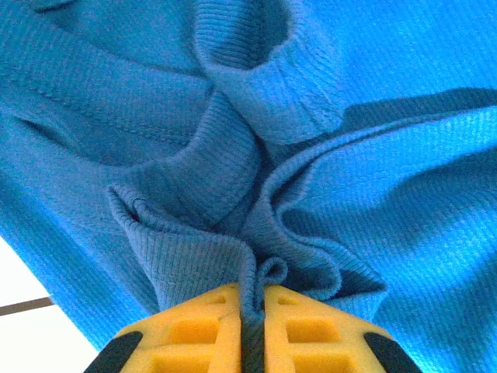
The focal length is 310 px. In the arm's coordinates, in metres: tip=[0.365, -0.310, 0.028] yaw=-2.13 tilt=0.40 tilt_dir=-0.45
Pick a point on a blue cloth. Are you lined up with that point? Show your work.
Blue cloth: at (194, 147)
Spot straight below the gripper: (251, 300)
Gap right in the image ≈ -0.016 m
Gap up in the image ≈ 0.047 m
Image right, in the arm's axes = (cos(yaw), sin(yaw)) = (cos(-2.13), sin(-2.13)) = (-0.531, -0.848)
Image up, in the arm's axes = (-sin(yaw), cos(yaw)) = (0.848, -0.531)
Move = gap right * image right + gap up * image up = -0.016 * (-0.531, -0.848) + 0.047 * (0.848, -0.531) = (0.048, -0.011) m
New position = tip + move = (0.365, -0.310) + (0.048, -0.011) = (0.413, -0.321) m
Distance to move = sqrt(0.048^2 + (-0.011)^2) = 0.049 m
Lined up (within 0.02 m)? 0.049 >= 0.02, so no
